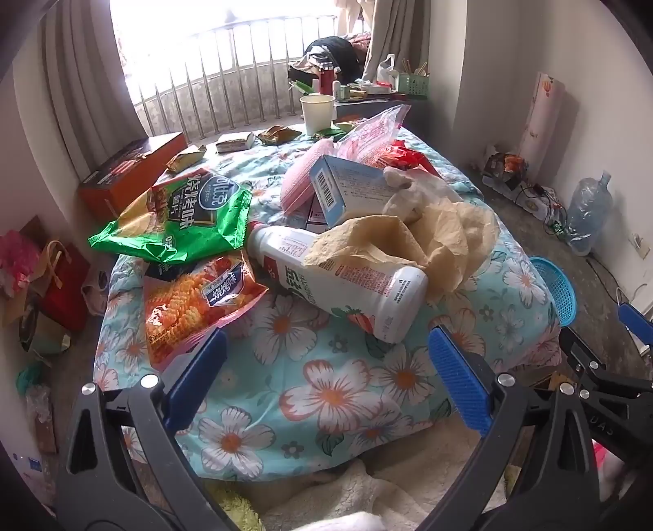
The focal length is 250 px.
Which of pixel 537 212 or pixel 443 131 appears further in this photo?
pixel 443 131

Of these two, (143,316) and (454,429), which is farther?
(143,316)

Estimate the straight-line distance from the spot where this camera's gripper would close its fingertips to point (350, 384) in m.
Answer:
0.091

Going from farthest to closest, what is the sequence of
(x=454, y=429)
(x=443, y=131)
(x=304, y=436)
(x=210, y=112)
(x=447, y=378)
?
(x=210, y=112) → (x=443, y=131) → (x=454, y=429) → (x=304, y=436) → (x=447, y=378)

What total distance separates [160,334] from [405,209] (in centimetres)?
26.7

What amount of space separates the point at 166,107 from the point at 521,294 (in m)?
2.573

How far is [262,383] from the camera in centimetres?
18.9

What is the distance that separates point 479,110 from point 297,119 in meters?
1.552

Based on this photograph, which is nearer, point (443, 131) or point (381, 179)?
point (381, 179)

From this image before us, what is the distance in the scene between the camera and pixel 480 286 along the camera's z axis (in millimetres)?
238

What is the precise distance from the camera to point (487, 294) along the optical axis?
227mm

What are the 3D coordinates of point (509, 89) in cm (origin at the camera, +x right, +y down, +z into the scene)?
(118.7, -111.8, 101.9)

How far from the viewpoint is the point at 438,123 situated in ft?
4.044

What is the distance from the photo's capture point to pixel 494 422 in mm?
45

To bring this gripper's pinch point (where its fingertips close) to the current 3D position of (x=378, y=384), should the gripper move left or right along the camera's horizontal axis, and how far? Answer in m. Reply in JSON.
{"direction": "right", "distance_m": 0.042}

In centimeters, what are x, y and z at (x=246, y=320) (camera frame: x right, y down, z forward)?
(-8.0, 5.8, 23.0)

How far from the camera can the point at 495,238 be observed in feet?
0.692

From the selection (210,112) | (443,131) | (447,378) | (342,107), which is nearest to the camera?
(447,378)

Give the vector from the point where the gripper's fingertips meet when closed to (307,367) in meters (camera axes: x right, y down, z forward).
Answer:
(-0.018, 0.058, 0.072)

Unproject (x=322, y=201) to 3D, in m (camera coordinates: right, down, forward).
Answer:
(-0.005, -0.056, 0.237)

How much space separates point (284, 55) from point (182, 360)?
8.167 feet

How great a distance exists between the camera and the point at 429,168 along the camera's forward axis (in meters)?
0.325

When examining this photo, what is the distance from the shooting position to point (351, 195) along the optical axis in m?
0.223

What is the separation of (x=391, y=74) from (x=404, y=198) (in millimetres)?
1247

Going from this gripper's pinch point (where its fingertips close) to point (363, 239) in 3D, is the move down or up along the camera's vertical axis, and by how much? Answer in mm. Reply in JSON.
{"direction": "up", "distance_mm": 52}

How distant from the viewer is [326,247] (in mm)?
194

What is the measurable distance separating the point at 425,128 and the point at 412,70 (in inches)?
15.54
